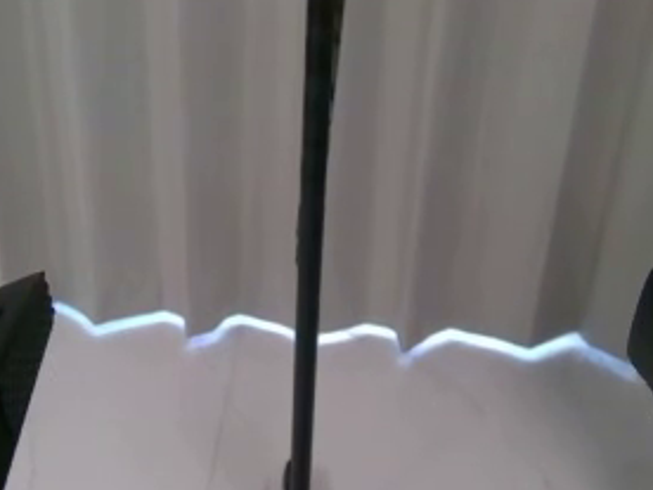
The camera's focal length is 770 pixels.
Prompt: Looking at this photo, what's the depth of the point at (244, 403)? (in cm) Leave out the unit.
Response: 130

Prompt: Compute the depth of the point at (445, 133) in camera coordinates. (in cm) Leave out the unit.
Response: 140

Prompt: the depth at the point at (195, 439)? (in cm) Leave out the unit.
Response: 120

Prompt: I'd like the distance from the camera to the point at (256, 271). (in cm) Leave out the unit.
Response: 151

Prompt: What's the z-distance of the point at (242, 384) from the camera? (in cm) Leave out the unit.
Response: 135

